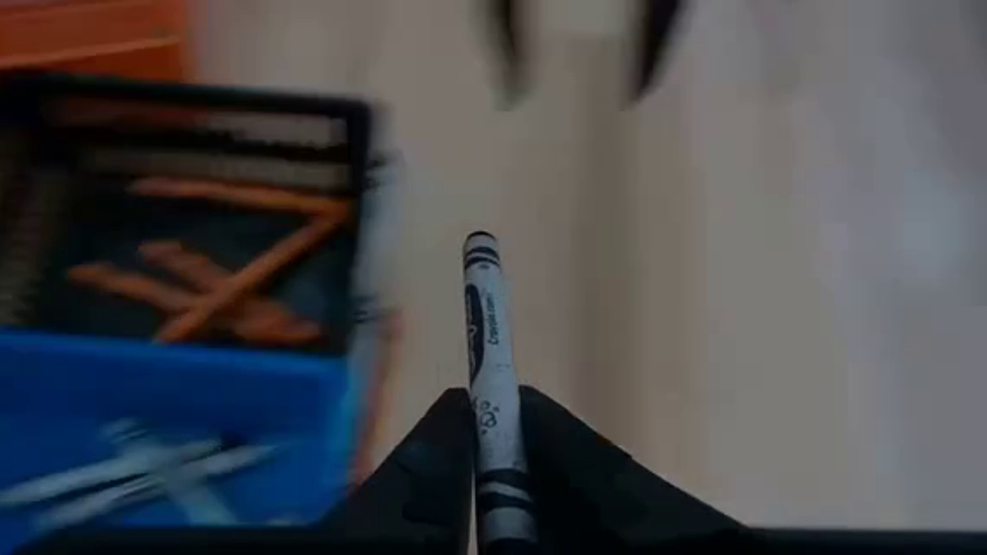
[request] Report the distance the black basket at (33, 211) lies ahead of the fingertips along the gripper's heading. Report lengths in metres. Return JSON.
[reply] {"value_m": 0.139}
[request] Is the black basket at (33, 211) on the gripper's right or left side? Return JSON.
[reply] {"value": "left"}
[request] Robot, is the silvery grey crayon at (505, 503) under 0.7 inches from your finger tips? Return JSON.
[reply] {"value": false}
